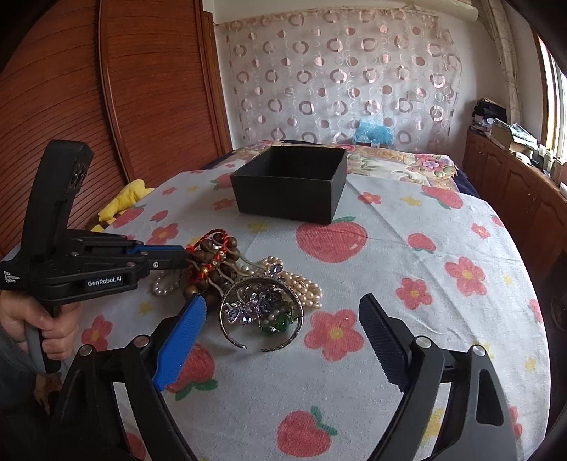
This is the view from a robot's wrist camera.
From the viewpoint of this photo, point (160,146) is 0.897 m away.
From where the picture was taken, point (457,253) is about 0.188 m away.
The difference in camera distance, point (351,86) minus point (381,166), is 0.493 m.
Of the two, point (200,210) and point (289,73), the farther is point (289,73).
In camera coordinates, point (371,299) has a depth of 0.099 m.
